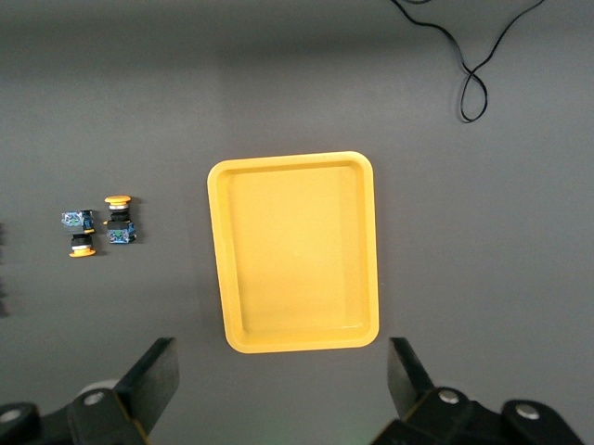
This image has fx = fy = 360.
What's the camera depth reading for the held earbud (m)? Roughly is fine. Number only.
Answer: Not in this picture.
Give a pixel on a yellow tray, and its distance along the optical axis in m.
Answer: (294, 250), 0.62 m
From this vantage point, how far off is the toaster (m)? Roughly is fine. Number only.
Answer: Not in view.
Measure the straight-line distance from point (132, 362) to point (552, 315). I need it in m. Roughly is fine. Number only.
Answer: 0.77
